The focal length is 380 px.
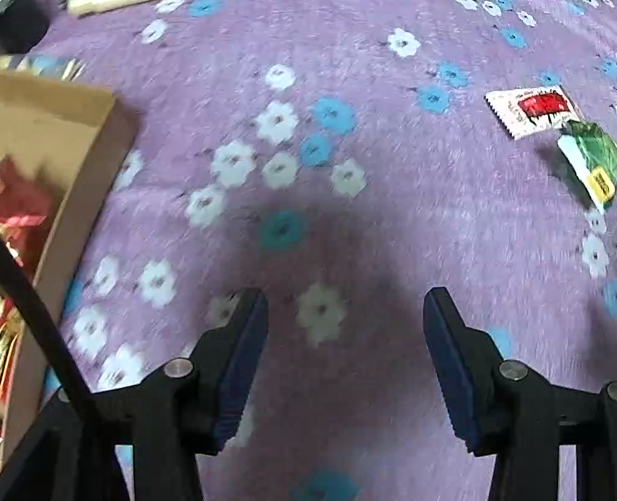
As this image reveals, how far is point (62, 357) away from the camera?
0.061 metres

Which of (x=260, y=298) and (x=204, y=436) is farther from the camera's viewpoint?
(x=260, y=298)

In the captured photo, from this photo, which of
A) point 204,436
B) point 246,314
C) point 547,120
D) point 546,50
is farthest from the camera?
point 546,50

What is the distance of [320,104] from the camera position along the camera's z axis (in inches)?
7.82

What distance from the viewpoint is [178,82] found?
20.2 cm

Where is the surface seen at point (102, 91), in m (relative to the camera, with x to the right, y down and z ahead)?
(-0.104, -0.074, 0.155)

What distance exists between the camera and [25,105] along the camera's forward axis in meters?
0.188

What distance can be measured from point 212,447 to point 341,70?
206 mm

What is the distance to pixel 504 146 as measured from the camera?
193 mm

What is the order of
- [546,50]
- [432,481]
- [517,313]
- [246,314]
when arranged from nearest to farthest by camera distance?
[246,314]
[432,481]
[517,313]
[546,50]

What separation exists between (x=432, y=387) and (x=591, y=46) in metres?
0.314

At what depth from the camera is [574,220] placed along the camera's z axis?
0.585 feet

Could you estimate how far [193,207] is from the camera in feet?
0.584

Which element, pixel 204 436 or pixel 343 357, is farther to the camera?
pixel 343 357

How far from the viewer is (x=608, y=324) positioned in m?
0.159

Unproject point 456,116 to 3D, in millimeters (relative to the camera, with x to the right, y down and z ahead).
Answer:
(86, -77, 199)

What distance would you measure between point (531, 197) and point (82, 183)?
0.756 feet

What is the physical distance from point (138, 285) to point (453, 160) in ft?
0.567

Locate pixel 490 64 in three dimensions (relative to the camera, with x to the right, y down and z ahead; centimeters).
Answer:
(12.3, -12.5, 21.3)

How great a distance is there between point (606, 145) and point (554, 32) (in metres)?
0.153

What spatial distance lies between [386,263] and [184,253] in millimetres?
94

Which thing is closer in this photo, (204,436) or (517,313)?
(204,436)

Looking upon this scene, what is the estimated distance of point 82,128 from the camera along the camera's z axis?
18.8 centimetres
